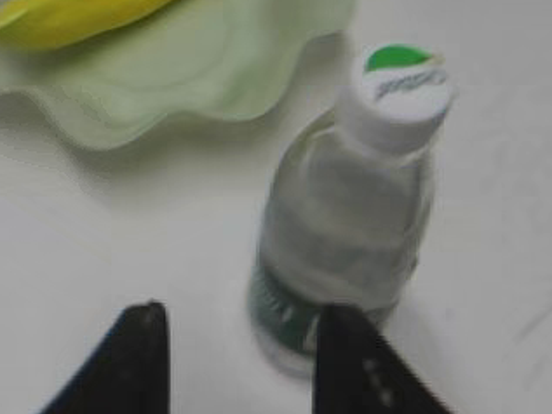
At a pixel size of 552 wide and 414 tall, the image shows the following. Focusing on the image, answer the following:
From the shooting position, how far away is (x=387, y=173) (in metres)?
0.27

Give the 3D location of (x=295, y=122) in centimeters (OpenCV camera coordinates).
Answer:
(1.0, -4.4, 44.4)

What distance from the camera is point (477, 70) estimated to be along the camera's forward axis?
47.3 centimetres

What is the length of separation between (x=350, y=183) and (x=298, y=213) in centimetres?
2.4

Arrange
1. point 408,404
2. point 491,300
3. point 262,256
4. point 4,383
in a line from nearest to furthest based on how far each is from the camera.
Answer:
point 408,404 → point 262,256 → point 4,383 → point 491,300

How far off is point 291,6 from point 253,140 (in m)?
0.08

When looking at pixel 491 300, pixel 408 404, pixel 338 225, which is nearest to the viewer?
pixel 408 404

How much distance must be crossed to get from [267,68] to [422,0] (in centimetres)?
12.3

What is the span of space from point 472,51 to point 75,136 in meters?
0.23

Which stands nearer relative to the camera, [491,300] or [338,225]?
[338,225]

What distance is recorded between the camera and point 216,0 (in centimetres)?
48.1

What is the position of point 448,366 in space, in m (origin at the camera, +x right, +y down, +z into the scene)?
(0.074, 0.069, 0.386)

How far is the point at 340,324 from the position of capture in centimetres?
11.1

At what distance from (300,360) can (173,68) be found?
182mm

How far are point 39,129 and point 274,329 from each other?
0.17m

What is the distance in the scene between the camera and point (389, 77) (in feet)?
0.81

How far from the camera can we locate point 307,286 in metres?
0.30

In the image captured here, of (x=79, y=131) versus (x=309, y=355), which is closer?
(x=309, y=355)

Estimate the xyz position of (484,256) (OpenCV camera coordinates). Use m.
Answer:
(0.098, 0.023, 0.415)

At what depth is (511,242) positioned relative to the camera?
42.0 cm

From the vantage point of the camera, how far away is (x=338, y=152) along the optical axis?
10.73 inches

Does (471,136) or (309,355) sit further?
(471,136)

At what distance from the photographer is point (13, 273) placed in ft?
1.27
